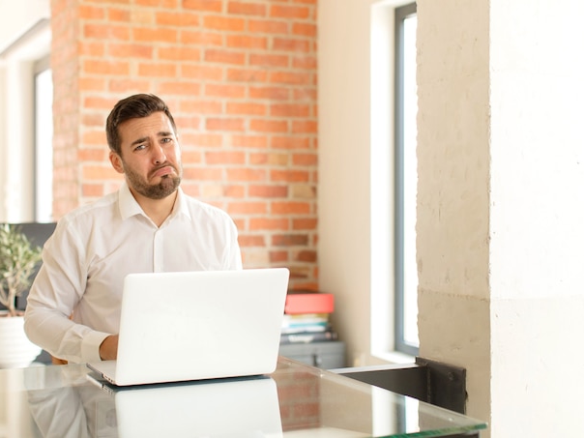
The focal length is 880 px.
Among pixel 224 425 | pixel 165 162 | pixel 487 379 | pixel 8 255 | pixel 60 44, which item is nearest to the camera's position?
pixel 224 425

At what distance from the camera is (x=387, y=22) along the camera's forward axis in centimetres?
414

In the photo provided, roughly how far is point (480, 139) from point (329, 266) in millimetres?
2420

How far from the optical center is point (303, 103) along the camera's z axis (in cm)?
462

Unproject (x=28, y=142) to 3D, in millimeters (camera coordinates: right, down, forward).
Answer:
(-2466, -715, 8206)

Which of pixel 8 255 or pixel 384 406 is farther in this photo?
pixel 8 255

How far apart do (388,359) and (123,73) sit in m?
1.84

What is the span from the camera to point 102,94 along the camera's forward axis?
4181 millimetres

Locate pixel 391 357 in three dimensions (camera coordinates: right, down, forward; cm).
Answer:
(46, 64, 404)

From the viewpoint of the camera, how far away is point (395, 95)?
164 inches

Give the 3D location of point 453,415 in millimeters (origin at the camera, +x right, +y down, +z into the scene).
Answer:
(284, 344, 1538)

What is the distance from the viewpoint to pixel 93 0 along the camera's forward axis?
4.15 metres

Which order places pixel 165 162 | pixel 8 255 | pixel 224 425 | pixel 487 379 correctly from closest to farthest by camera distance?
pixel 224 425 < pixel 487 379 < pixel 165 162 < pixel 8 255

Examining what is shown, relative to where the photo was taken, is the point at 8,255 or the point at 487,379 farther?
the point at 8,255

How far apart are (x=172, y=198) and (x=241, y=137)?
1.62 meters

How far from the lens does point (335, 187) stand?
4492 mm

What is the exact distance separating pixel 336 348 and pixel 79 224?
184 centimetres

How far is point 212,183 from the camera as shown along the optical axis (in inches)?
174

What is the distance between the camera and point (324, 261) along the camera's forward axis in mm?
4625

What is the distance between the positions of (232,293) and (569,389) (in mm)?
986

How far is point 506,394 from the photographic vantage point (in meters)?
2.19

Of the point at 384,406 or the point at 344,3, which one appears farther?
the point at 344,3

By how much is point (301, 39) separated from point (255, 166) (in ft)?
2.35
